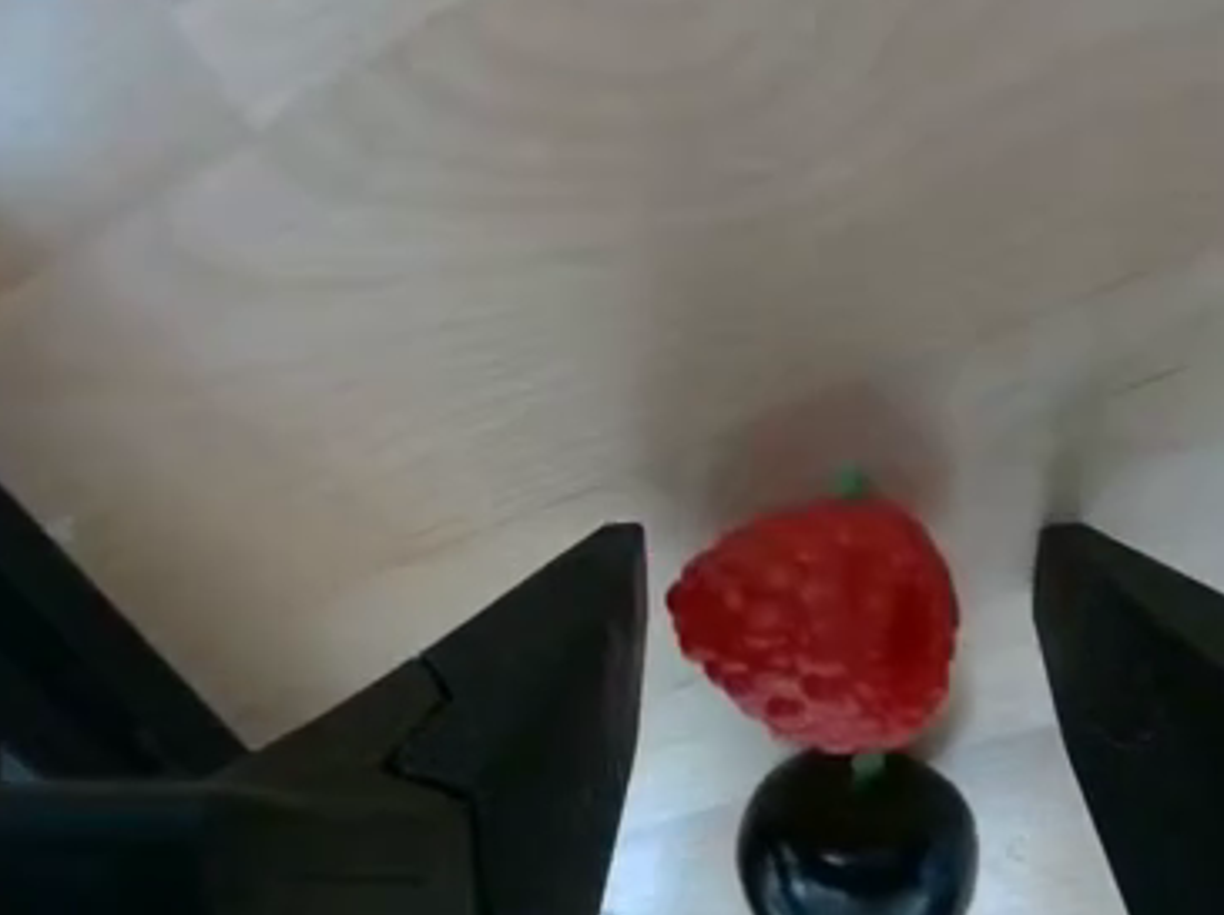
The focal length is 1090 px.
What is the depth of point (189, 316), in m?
0.110
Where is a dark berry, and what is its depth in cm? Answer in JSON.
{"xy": [856, 859], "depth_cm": 11.4}
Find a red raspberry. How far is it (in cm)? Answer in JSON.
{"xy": [816, 621], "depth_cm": 10.1}
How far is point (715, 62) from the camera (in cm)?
9.0
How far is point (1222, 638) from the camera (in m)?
0.077
